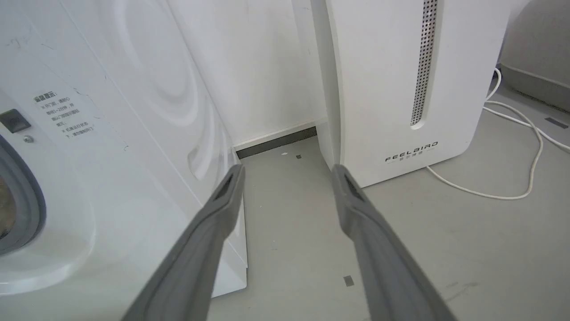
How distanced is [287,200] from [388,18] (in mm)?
509

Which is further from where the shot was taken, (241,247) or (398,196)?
(398,196)

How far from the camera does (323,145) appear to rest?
65.9 cm

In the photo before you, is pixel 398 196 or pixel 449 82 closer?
pixel 449 82

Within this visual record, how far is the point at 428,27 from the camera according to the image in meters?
0.38

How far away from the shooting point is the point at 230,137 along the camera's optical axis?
2.744 feet

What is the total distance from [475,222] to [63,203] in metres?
0.77

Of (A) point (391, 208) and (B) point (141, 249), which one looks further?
(A) point (391, 208)

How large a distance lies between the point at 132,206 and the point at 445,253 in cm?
59.0

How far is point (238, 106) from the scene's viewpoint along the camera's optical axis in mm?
776

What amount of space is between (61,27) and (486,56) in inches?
26.27

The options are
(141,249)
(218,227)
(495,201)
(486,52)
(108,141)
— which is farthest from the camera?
(495,201)

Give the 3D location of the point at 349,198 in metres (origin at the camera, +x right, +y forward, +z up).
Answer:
(0.027, 0.090, -0.017)

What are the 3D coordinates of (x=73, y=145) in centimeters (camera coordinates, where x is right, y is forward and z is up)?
(-22.0, 22.0, 1.3)

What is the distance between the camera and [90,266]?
336 mm

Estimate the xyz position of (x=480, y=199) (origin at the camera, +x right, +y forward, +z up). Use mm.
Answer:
(485, 522, -102)

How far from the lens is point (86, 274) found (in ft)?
1.13

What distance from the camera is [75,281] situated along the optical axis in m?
0.35

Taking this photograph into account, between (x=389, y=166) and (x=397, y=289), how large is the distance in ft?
1.91

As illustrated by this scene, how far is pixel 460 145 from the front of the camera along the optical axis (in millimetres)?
586

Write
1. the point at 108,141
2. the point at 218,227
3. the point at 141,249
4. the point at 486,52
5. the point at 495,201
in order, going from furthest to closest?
the point at 495,201, the point at 486,52, the point at 141,249, the point at 108,141, the point at 218,227

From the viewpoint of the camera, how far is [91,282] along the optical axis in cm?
36.3

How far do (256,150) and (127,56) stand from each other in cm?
62.3
